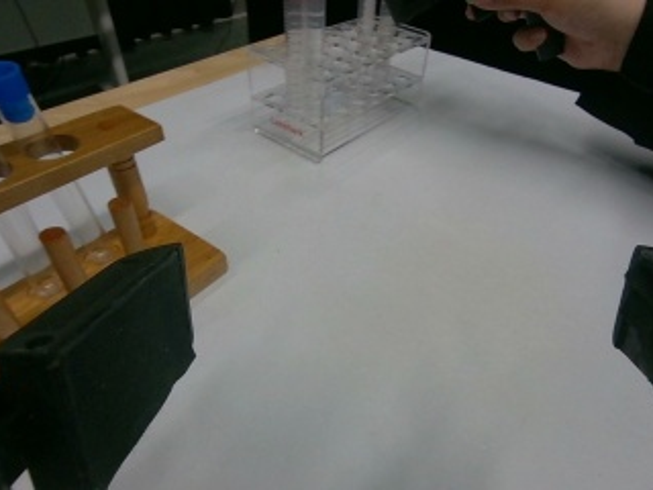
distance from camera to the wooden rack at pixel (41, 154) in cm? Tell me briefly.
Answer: 20.8 cm or so.
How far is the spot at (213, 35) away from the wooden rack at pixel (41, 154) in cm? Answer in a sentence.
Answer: I'd say 244.7 cm.
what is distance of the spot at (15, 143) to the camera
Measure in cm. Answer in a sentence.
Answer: The depth is 20.4 cm.
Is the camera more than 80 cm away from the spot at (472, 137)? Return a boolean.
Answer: False
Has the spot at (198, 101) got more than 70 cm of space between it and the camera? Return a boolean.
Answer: False
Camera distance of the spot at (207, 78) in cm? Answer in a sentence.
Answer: The depth is 53.5 cm.
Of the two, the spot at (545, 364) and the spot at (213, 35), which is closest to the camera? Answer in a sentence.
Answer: The spot at (545, 364) is the nearer one.
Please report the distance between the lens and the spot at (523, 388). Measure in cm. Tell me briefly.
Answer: Somewhere near 21.7 cm.
